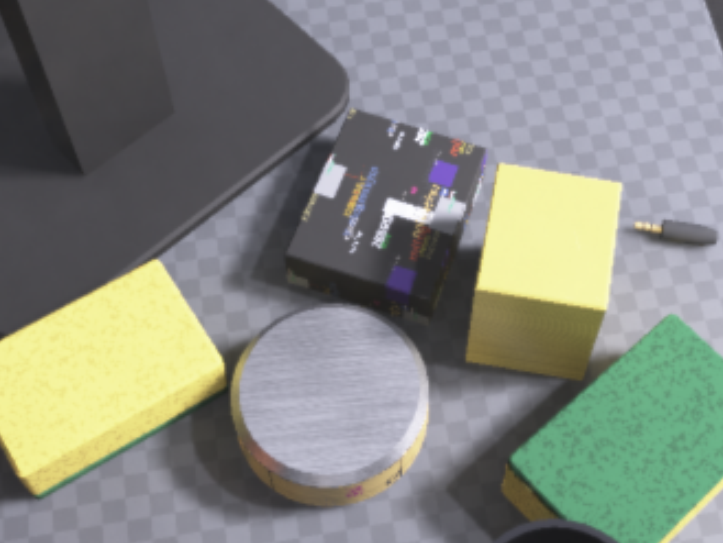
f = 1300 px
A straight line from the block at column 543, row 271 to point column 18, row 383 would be 22.7 centimeters long.
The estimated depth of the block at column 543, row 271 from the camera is 54.1 centimeters.
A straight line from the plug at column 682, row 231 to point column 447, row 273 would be 11.7 centimeters long.
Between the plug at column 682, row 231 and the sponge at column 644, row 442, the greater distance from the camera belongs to the plug.
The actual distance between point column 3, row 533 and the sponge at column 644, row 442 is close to 27.5 centimeters.
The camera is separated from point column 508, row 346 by 58.2 centimeters.
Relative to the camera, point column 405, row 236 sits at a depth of 60.5 centimeters.
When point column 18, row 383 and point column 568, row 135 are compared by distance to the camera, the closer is point column 18, row 383.
